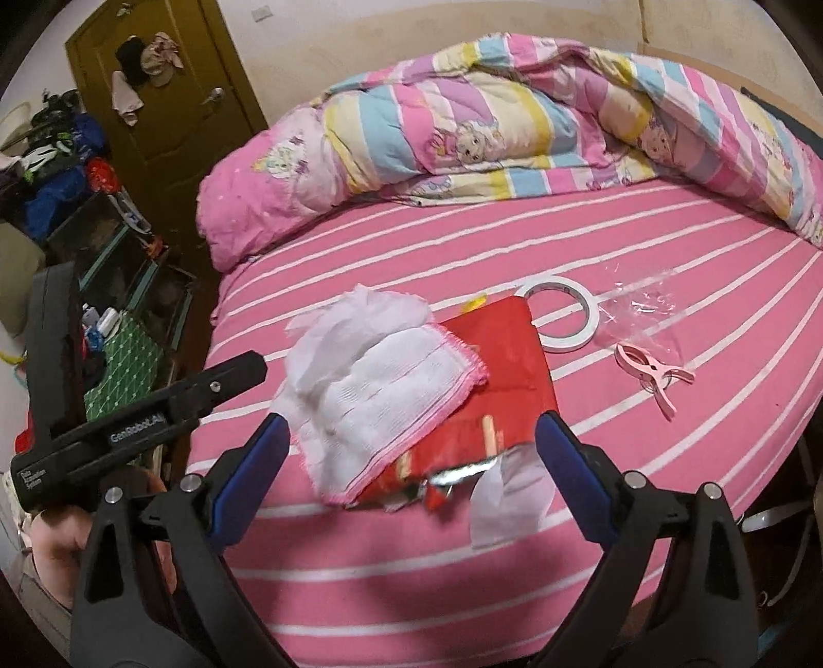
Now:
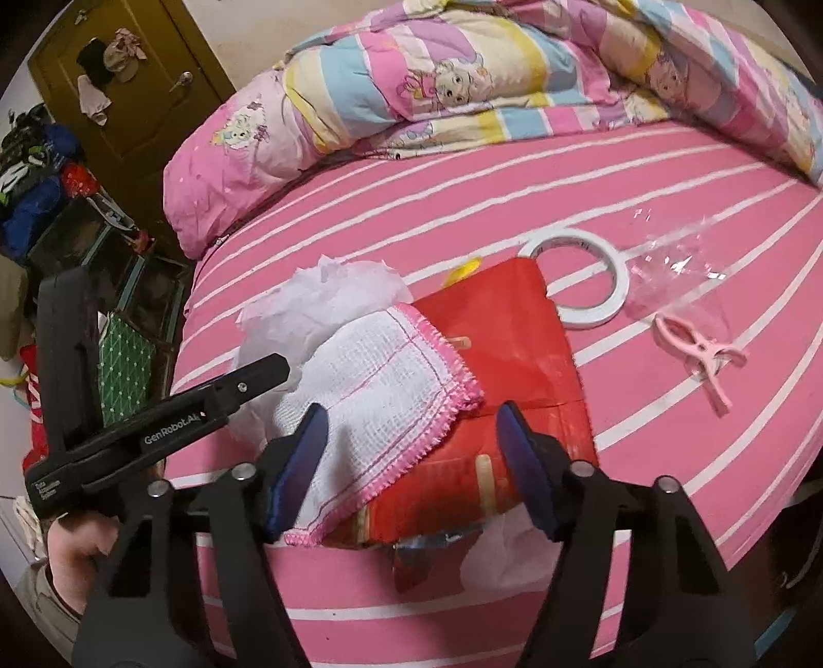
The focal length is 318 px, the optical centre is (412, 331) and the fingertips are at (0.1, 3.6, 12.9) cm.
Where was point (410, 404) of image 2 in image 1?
[443, 381]
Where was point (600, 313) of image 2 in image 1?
[573, 341]
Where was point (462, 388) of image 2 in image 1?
[477, 371]
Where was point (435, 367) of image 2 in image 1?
[459, 360]
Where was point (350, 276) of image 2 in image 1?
[388, 301]
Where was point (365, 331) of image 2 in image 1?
[408, 338]
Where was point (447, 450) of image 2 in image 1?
[465, 410]
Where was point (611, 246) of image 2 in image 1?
[588, 291]
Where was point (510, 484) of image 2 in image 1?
[504, 435]
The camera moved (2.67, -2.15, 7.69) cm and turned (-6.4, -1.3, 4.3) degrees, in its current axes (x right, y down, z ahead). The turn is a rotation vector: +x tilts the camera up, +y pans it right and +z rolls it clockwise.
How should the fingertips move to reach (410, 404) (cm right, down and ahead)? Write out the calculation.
Match in image 1: (443, 381)
Lens distortion: small
Without the rotation = (443, 381) rotated by (6.4, 1.3, -4.3) degrees = (452, 342)
Parallax in y = 342 − 404 = -62 px
Pixels from centre = 342 − 331 = 11 px
Depth = (focal length × move down − pixels from centre × move ahead) ÷ parallax = (318 × (-2.15) − 11 × 7.69) ÷ (-62) = (-683.7 − 84.59) ÷ (-62) = -768.29 ÷ (-62) = 12.4 cm
Right of the camera = (x − centre x) × depth ÷ focal length = (410 − 412) × 12.4 ÷ 318 = -0.1 cm
Down from the camera = (y − centre y) × depth ÷ focal length = (404 − 331) × 12.4 ÷ 318 = 2.8 cm
Offset = (right, down, depth) − fingertips = (-0.1, 2.8, 12.4) − (0.1, 3.6, 12.9) = (-0.2, -0.8, -0.5) cm
Would closing now pinch that exact spot? yes
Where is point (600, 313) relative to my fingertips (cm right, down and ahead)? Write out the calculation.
Match in image 1: (573, 341)
Lens distortion: too large to triangulate
Estimated depth ≈ 21.5 cm
Right of the camera ≈ 14.5 cm
Down from the camera ≈ -1.3 cm
Offset = (right, down, depth) − fingertips = (14.5, -1.3, 21.5) − (0.1, 3.6, 12.9) = (14.4, -4.9, 8.6) cm
Would closing now pinch that exact spot? no
